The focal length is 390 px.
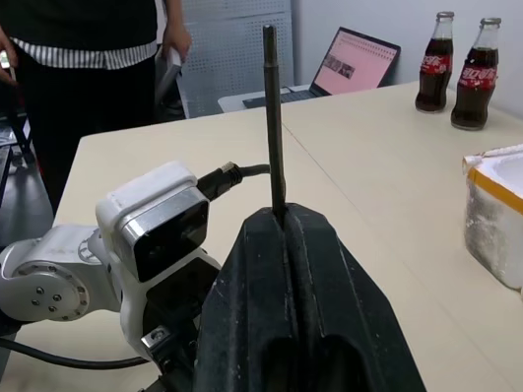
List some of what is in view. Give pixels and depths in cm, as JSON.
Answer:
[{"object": "person", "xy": [77, 35], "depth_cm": 85.4}]

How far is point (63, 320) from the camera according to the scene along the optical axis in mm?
259

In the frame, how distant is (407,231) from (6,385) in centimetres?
41.9

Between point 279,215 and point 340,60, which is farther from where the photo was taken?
point 340,60

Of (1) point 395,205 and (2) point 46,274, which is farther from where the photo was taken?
(1) point 395,205

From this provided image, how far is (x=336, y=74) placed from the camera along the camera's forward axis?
1.176 m

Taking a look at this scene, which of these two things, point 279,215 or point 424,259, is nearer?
point 279,215

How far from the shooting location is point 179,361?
0.604 feet

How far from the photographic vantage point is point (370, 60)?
1.036 m

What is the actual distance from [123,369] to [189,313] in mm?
180

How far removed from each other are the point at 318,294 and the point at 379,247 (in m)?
0.389

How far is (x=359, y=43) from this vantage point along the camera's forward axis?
108.4 centimetres

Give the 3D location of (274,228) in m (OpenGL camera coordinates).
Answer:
(0.003, -0.007, -0.081)

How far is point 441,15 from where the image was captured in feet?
2.125

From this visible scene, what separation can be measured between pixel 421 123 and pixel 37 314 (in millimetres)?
649

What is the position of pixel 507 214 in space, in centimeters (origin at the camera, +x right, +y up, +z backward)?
(21.7, -1.6, -35.3)

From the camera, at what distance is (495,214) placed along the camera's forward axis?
366mm

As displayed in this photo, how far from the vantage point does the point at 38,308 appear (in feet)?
0.818
